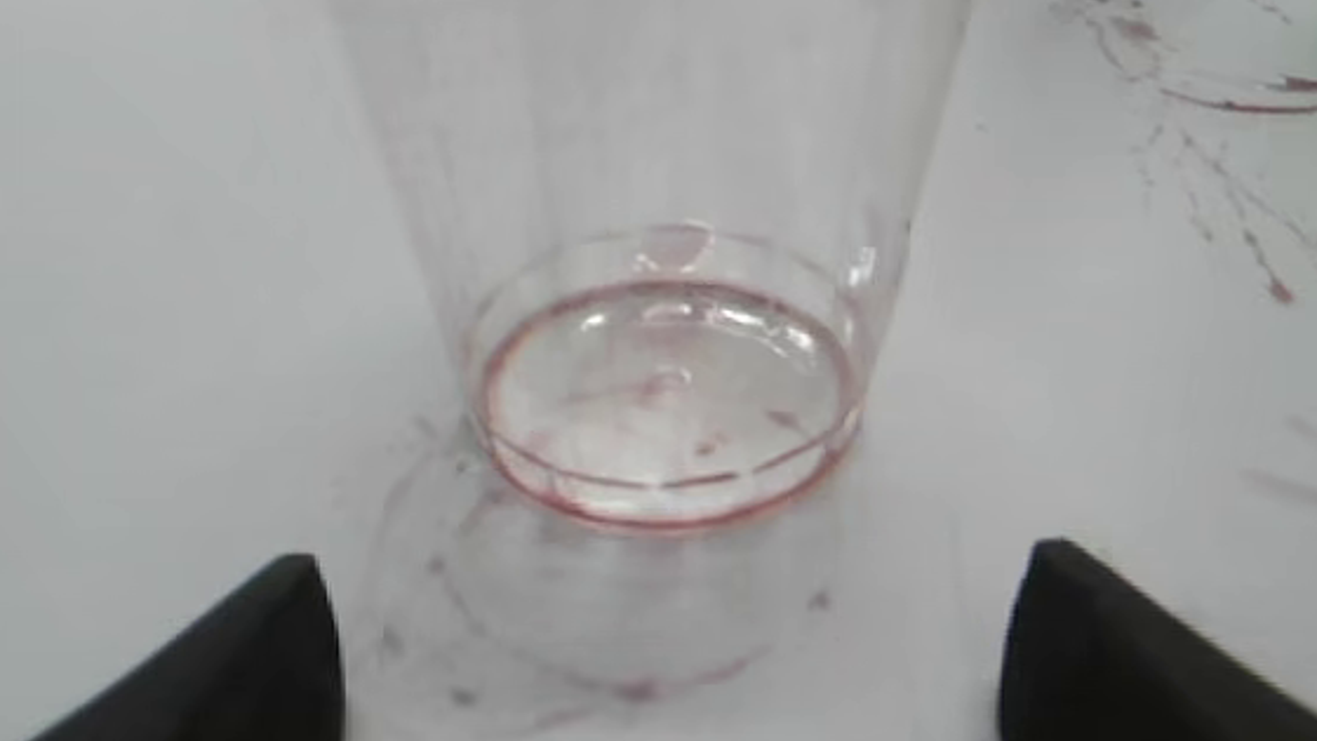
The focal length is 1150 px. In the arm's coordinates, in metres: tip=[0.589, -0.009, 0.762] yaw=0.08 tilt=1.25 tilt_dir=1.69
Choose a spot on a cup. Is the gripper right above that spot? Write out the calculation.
Cup: pixel (662, 332)
Going straight down, the gripper lands at: (683, 682)
Gap right in the picture ~ -0.002 m
Gap up in the picture ~ 0.055 m
Picture right, in the arm's axes = (cos(yaw), sin(yaw)) = (cos(0.08), sin(0.08)) = (0.997, 0.080)
Picture up, in the arm's axes = (-sin(yaw), cos(yaw)) = (-0.080, 0.997)
Move = gap right * picture right + gap up * picture up = -0.002 * (0.997, 0.080) + 0.055 * (-0.080, 0.997) = (-0.006, 0.055) m
Target = tip + move = (0.589, -0.009) + (-0.006, 0.055) = (0.583, 0.046) m
Length of the move = sqrt((-0.006)**2 + 0.055**2) = 0.055 m
Lined up (within 0.02 m)? 0.055 >= 0.02, so no
